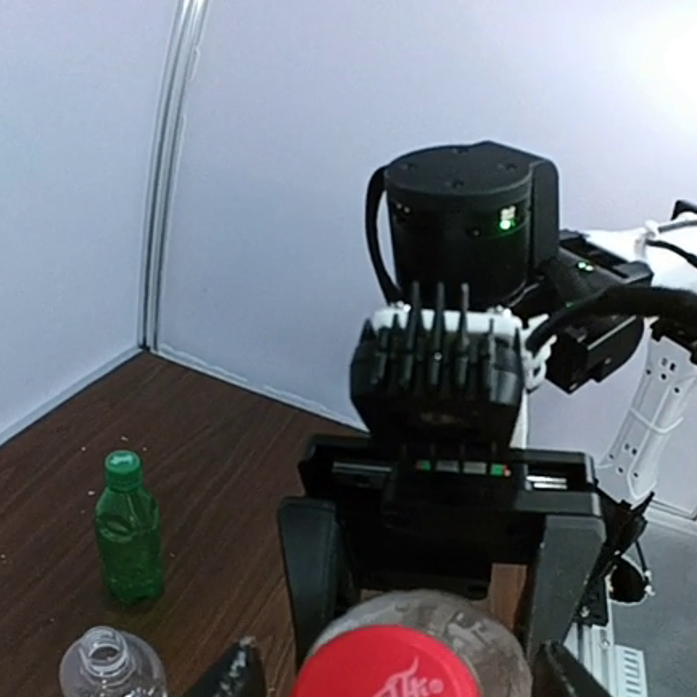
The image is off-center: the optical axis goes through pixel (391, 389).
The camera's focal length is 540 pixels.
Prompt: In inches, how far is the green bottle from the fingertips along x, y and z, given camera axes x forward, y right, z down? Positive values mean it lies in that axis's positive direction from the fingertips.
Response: (12.2, -8.7, 1.8)

